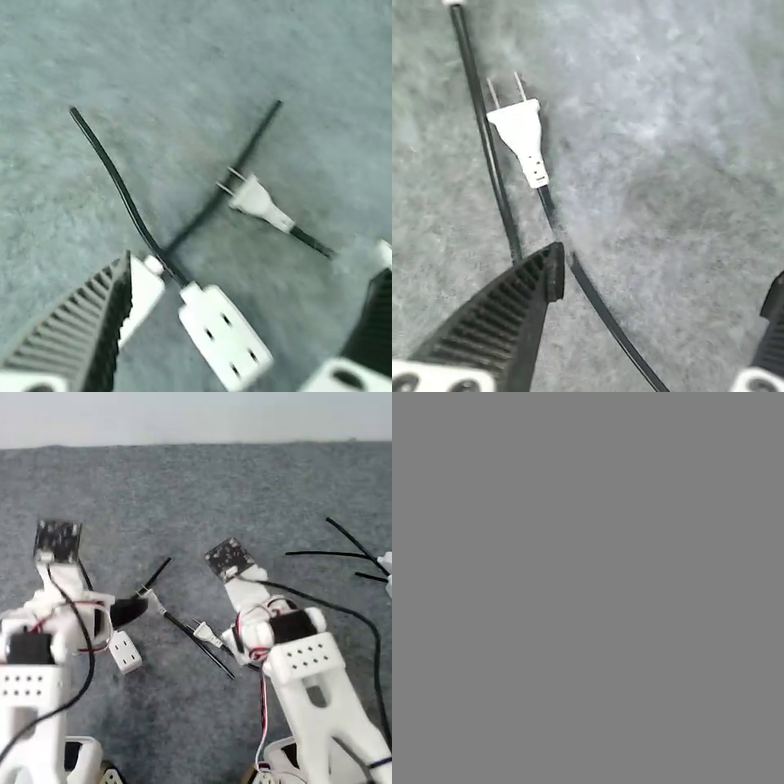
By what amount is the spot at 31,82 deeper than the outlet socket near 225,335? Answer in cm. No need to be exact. 6 centimetres
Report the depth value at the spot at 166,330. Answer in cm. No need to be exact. 21 centimetres
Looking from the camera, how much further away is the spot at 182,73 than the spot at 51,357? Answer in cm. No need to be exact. 18 centimetres
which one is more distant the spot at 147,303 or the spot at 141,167 the spot at 141,167
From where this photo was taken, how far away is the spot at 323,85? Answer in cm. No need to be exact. 27 centimetres
